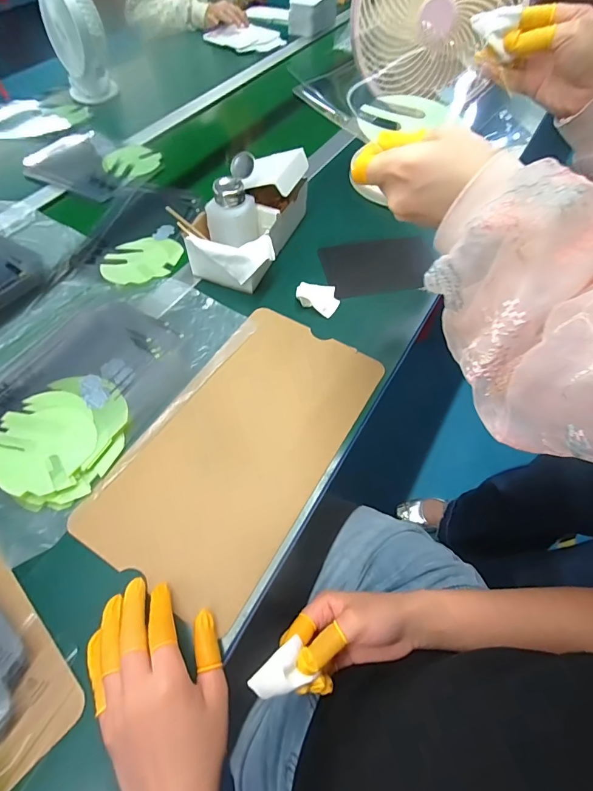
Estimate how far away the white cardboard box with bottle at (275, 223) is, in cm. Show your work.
Opposite edges: (301, 148), (210, 282)
Physical span ≈ 22.5 cm
Span in pixels = sqrt((301 - 210)^2 + (282 - 148)^2) = 162 px
Focal length ≈ 390 px
Distance = focal length * physical span / span in pixels = 390 * 22.5 / 162 = 54.2 cm
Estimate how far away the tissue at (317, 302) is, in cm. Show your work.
Opposite edges: (297, 286), (338, 306)
Physical span ≈ 6.2 cm
Span in pixels = sqrt((338 - 297)^2 + (306 - 286)^2) = 46 px
Distance = focal length * physical span / span in pixels = 390 * 6.2 / 46 = 52.6 cm
